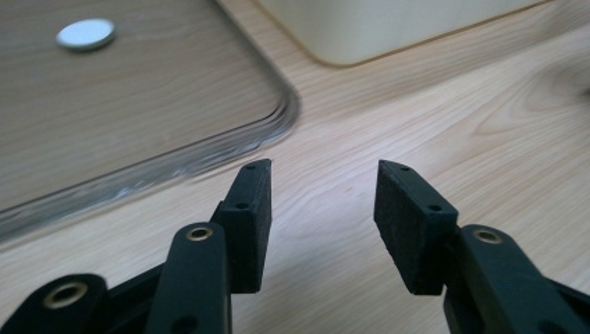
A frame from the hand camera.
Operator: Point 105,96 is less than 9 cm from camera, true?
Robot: No
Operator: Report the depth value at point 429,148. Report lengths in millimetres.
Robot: Depth: 167 mm.
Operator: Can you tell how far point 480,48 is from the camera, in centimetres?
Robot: About 23.0 cm from the camera.
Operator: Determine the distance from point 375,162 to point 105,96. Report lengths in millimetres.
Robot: I'd say 166 mm.
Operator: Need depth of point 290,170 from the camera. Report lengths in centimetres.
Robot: About 15.6 cm.
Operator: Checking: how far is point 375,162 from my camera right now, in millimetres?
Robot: Its depth is about 160 mm.
